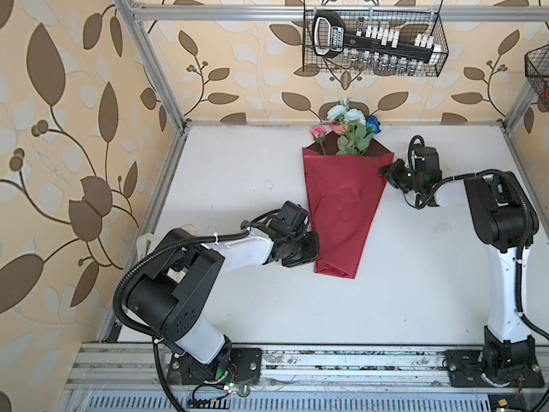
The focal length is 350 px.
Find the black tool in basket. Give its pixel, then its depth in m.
(331, 37), 0.877 m
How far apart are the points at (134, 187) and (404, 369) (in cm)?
85.6
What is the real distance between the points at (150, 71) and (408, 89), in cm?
83.1
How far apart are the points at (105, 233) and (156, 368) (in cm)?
34.3
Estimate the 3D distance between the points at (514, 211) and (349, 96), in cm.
69.2
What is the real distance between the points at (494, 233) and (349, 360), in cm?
43.2
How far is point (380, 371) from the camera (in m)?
0.757
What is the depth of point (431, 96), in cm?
117.6
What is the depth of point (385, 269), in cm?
90.0
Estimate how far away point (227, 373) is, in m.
0.736
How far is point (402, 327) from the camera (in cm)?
83.4
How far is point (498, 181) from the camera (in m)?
0.677
